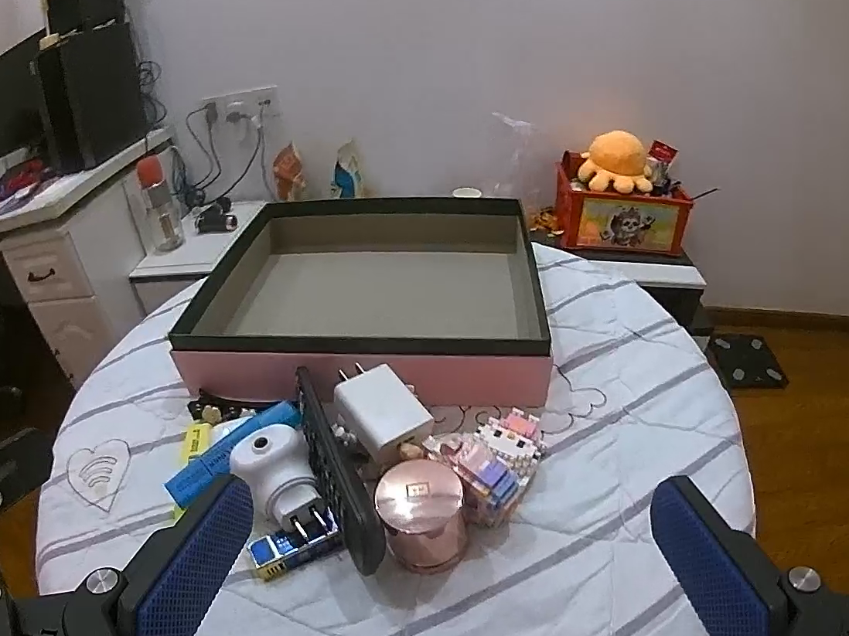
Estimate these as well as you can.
Suppose the picture is spun 180°: on which side of the orange plush toy does the white charger land, left or right?
right
Would the orange plush toy sit on the left once the photo is rotated through 180 degrees?
yes
After exchanging the positions of the orange plush toy and the black remote, would the camera see the black remote as the more distant of the two?
yes
If depth is the z coordinate along the optical axis, pointing away from the lens, is the depth of the white charger higher than that of the orange plush toy?
no
